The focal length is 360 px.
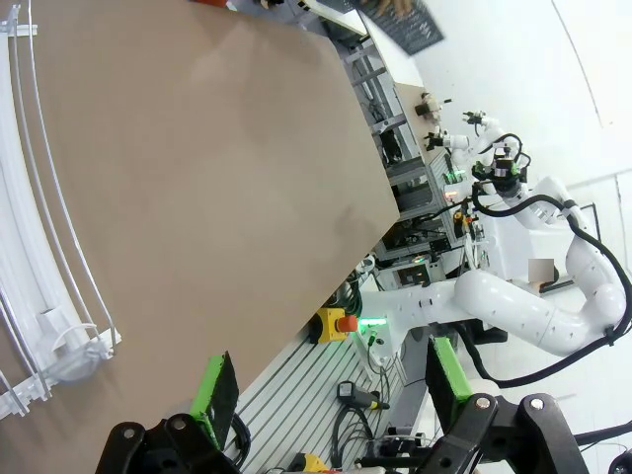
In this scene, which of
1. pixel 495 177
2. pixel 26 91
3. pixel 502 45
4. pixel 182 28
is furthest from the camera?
pixel 502 45

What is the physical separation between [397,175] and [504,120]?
2.175m

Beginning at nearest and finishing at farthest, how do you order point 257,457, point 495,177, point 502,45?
point 257,457 → point 495,177 → point 502,45

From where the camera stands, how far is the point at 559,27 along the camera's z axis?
9.572ft

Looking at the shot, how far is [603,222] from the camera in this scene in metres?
3.597

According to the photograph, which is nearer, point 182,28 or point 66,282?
point 66,282

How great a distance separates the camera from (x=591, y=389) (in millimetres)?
2510

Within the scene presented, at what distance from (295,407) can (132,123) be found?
2.016 feet

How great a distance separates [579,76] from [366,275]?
4082 mm

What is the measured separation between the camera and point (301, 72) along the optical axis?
2.497ft

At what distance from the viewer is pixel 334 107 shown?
2.830 feet

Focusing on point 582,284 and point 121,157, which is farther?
point 582,284

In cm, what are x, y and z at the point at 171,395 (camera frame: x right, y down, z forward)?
(-16.2, 17.0, 35.4)

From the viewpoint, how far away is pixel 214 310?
1.430 feet

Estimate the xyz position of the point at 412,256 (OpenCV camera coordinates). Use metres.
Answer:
(0.798, 0.114, 2.922)

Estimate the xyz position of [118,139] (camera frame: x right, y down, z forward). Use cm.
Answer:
(-23.0, -12.0, 36.4)

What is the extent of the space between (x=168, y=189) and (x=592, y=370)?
393.6 cm

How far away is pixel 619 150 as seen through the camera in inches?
124.43

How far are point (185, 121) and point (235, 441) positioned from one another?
53.5 centimetres

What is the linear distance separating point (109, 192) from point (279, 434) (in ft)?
1.822

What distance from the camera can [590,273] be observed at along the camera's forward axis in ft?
2.426

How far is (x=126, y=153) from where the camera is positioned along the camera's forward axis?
370mm
